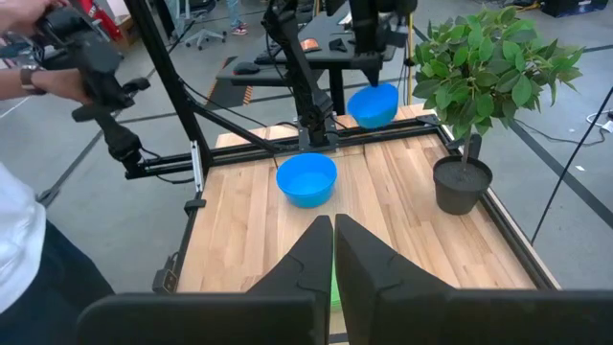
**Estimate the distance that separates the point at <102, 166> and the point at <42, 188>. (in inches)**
About 18.2 in apart.

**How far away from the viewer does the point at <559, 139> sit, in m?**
2.044 m from the camera.

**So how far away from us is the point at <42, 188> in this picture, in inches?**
Approximately 98.0 in.

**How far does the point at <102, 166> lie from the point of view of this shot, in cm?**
Approximately 260.0 cm.

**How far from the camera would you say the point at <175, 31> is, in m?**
Its depth is about 4.205 m.

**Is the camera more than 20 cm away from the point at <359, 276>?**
No

